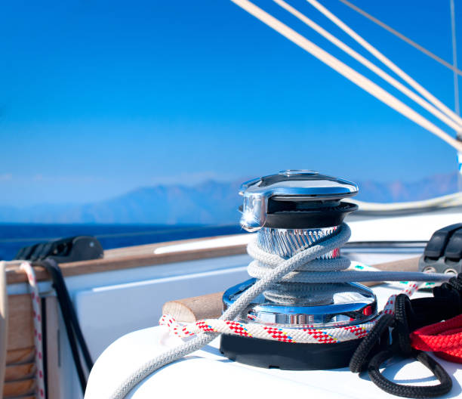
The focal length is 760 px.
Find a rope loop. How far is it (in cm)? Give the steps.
Pixel: (410, 388)
Endpoints: (368, 369), (451, 384)
Span in the image = sqrt((451 - 368)^2 + (384 - 369)^2) = 84 px
Physical span: about 7.2 cm
Distance = focal length * physical span / span in the image = 760 * 7.2 / 84 = 65.1 cm
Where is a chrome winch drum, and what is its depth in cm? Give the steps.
Pixel: (287, 304)
Endpoints: (297, 170), (297, 368)
Span in the image = 368 - 170 = 198 px
Physical span: about 18.9 cm
Distance = focal length * physical span / span in the image = 760 * 18.9 / 198 = 72.5 cm
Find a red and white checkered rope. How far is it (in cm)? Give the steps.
Pixel: (281, 332)
Endpoints: (159, 323), (420, 285)
Span in the image = sqrt((420 - 159)^2 + (323 - 285)^2) = 264 px
Physical span: about 24.5 cm
Distance = focal length * physical span / span in the image = 760 * 24.5 / 264 = 70.5 cm
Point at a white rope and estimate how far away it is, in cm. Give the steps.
Pixel: (254, 293)
Endpoints: (112, 396), (447, 275)
Span in the image = sqrt((447 - 112)^2 + (396 - 275)^2) = 356 px
Physical span: about 33.8 cm
Distance = focal length * physical span / span in the image = 760 * 33.8 / 356 = 72.2 cm
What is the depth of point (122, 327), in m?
1.48
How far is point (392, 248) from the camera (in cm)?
181.9
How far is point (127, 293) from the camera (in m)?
1.50
